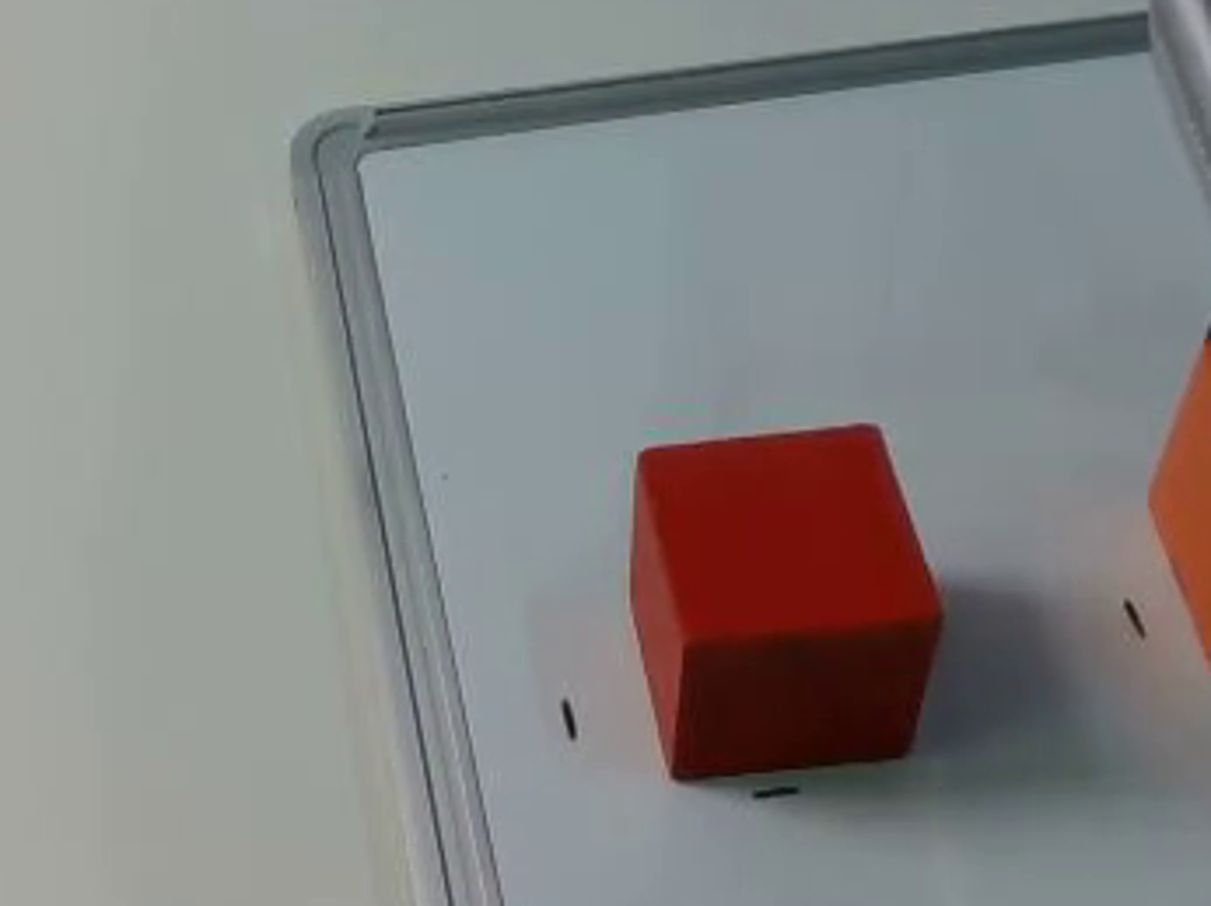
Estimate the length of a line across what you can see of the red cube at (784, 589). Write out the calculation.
Real size ≈ 6.7 cm
Edge pixels: (767, 439), (804, 765)
Apparent size = √((804 − 767)² + (765 − 439)²) = 328 px
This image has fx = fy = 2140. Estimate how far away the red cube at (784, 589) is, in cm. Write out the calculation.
Depth = focal length × real size ÷ apparent size = 2140 × 6.7 ÷ 328 = 43.7 cm
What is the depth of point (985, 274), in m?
0.536
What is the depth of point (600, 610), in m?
0.474
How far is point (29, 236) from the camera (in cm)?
57.5
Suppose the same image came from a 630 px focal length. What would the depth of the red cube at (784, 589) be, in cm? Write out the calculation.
Depth = focal length × real size ÷ apparent size = 630 × 6.7 ÷ 328 = 12.9 cm
